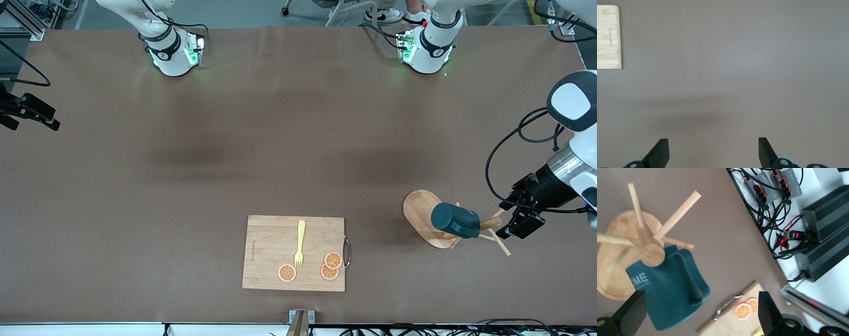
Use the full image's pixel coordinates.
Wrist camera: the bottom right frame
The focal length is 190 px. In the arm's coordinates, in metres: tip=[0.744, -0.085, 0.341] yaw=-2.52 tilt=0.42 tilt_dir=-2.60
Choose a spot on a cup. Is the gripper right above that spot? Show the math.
Cup: at (670, 289)
Spot straight below the gripper: (683, 279)
Gap right in the image ~ -0.016 m
Gap up in the image ~ -0.008 m
Image right, in the arm's axes = (cos(yaw), sin(yaw)) = (cos(-2.52), sin(-2.52)) = (-0.813, -0.582)
Image up, in the arm's axes = (-sin(yaw), cos(yaw)) = (0.582, -0.813)
Move = gap right * image right + gap up * image up = -0.016 * (-0.813, -0.582) + (-0.008) * (0.582, -0.813) = (0.008, 0.016) m
New position = tip + move = (0.744, -0.085) + (0.008, 0.016) = (0.752, -0.069) m
Length of the move = sqrt(0.008**2 + 0.016**2) = 0.018 m
Lined up (within 0.02 m)? 0.018 < 0.02, so yes
